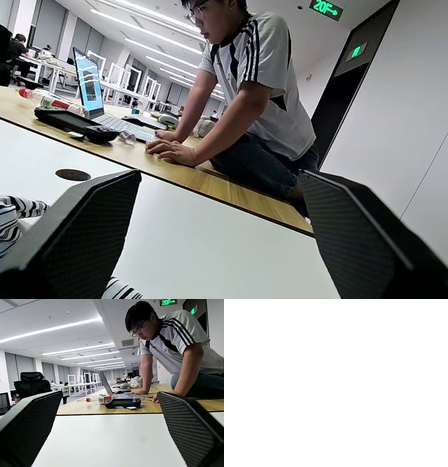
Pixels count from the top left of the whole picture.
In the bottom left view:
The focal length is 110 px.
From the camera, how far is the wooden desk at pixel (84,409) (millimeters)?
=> About 637 mm from the camera.
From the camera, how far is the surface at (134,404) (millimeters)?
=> About 560 mm from the camera.
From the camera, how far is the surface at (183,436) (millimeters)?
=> About 63 mm from the camera.
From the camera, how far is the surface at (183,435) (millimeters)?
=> About 63 mm from the camera.
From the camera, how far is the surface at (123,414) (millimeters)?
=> About 470 mm from the camera.
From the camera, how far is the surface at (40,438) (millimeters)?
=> About 65 mm from the camera.
